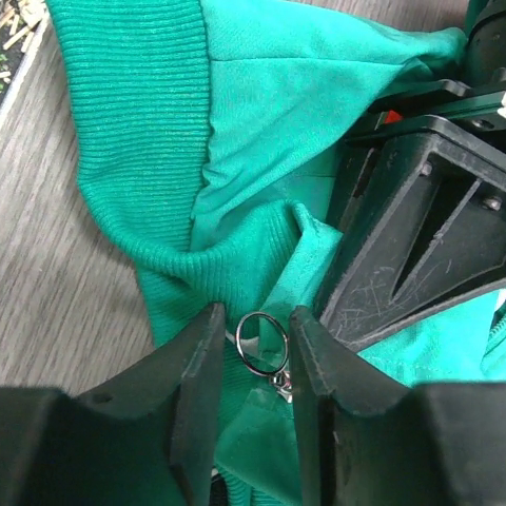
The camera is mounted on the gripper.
sideways move needed to align with the fabric at (224, 89)?
Left 0.9cm.

